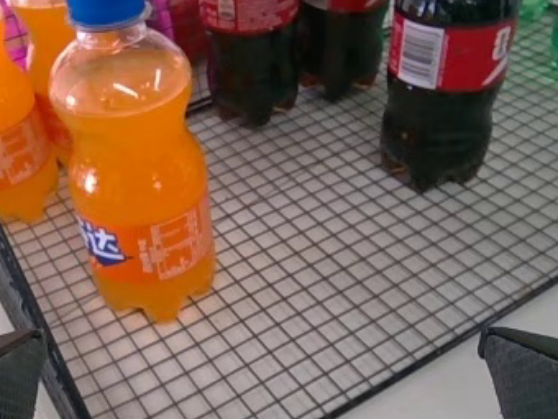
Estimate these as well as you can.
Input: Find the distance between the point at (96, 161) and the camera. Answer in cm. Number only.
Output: 25.5
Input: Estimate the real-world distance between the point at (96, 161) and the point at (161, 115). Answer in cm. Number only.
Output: 3.4
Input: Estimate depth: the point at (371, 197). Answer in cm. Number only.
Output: 38.8
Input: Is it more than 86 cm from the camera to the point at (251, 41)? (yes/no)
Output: No
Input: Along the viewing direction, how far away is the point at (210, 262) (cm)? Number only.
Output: 31.6
